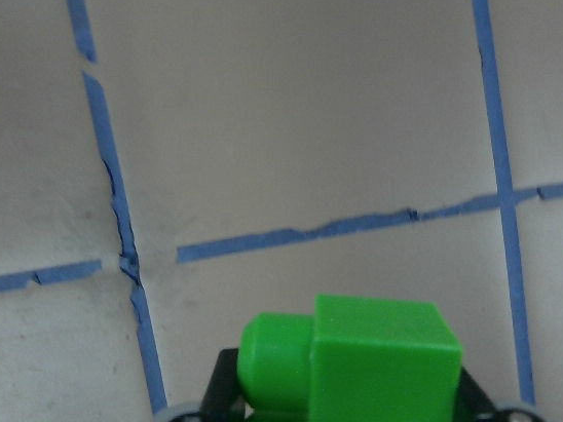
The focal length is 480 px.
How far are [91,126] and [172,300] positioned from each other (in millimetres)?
115

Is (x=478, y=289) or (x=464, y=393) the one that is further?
(x=478, y=289)

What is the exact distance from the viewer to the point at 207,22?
0.281 m

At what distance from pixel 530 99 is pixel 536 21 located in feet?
0.157

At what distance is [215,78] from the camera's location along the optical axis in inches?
11.24

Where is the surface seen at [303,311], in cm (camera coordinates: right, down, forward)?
(1.4, 6.4, 30.4)

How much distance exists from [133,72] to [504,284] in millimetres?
267

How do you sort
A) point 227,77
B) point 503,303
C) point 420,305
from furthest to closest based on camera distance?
point 503,303 → point 227,77 → point 420,305

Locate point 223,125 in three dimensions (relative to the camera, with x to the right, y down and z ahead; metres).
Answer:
(-0.035, -0.052, 0.289)

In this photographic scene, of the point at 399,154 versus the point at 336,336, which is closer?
the point at 336,336

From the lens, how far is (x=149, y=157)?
0.953 ft

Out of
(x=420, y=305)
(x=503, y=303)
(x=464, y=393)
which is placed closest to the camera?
(x=464, y=393)

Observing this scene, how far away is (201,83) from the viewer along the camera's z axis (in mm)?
286

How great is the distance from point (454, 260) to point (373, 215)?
61 mm

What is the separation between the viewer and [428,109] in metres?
0.291

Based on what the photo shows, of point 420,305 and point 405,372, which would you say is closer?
point 405,372

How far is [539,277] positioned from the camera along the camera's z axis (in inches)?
12.07

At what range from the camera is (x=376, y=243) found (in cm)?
30.0

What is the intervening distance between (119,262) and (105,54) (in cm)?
12.4

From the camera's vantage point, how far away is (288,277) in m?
0.301

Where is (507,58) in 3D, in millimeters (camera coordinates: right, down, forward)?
(140, -95, 289)

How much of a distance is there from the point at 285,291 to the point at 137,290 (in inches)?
3.59

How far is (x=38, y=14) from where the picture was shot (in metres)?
0.278
